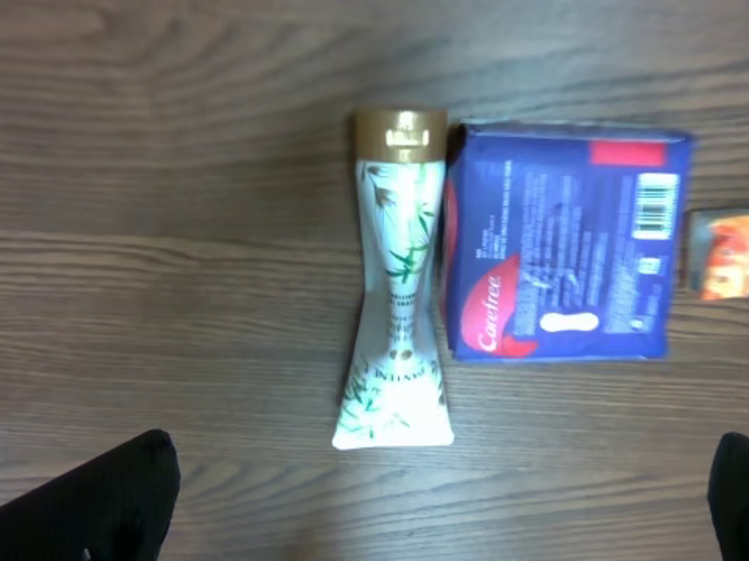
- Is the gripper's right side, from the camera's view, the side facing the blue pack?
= yes
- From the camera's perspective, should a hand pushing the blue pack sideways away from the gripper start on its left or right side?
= left
